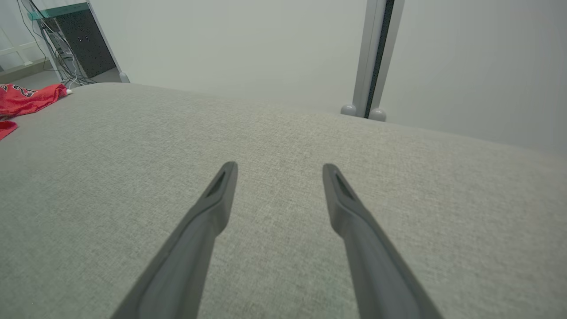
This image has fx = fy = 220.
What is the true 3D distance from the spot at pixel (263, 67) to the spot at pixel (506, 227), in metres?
The distance is about 0.580 metres.
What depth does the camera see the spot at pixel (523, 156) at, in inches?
Somewhere near 8.0 inches.
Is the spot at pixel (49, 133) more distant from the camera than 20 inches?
No
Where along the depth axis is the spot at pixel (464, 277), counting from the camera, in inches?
Somewhere near 4.5 inches.
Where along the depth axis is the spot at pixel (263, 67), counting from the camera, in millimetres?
About 596 millimetres.
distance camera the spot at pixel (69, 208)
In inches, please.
6.5 inches from the camera.
